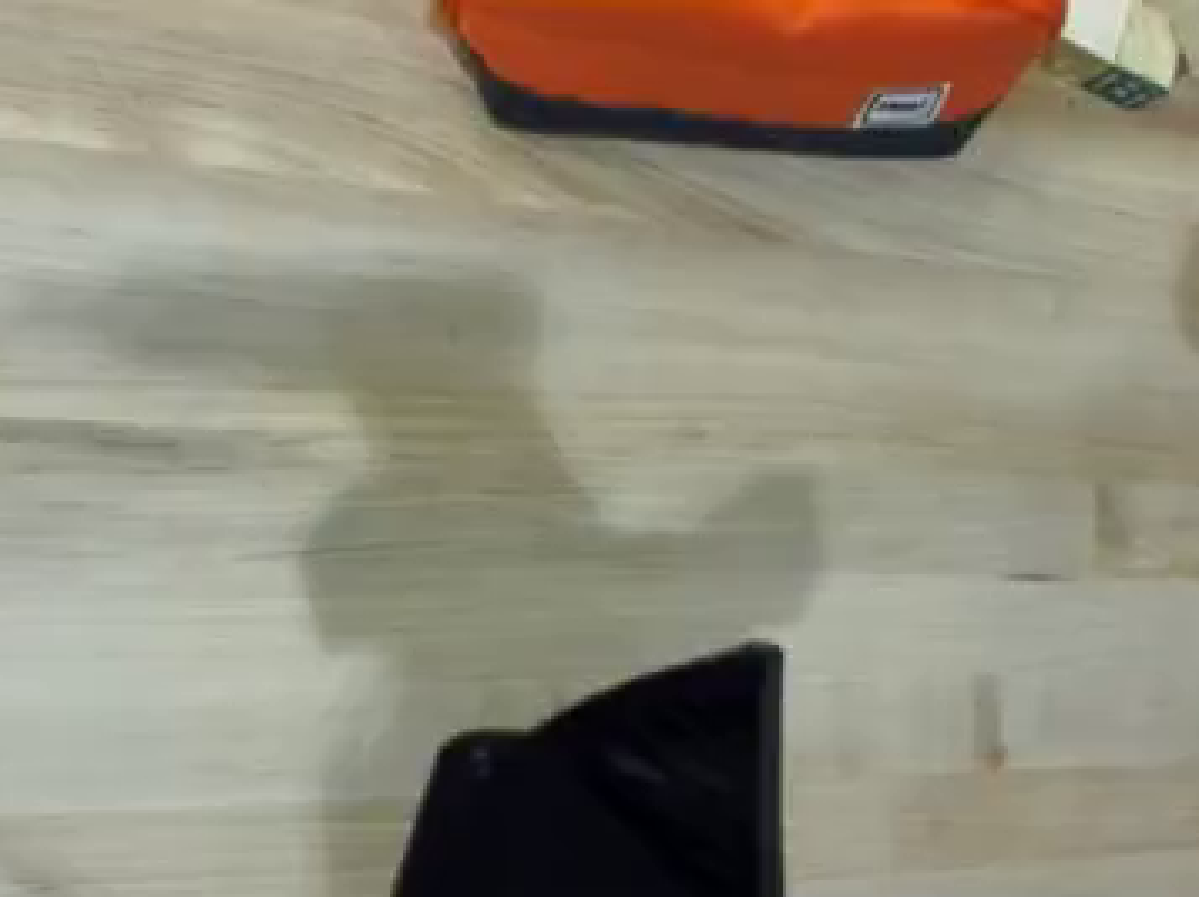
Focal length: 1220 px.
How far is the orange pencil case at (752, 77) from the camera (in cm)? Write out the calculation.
Physical size ≈ 20.8 cm
Opposite edges: (475, 77), (1015, 77)
Size in pixels = 1015 - 475 = 540 px
Distance from the camera = focal length * physical size / size in pixels = 1220 * 20.8 / 540 = 47.0 cm
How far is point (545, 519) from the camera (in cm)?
48.6
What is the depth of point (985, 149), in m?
0.546
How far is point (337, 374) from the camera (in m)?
0.454
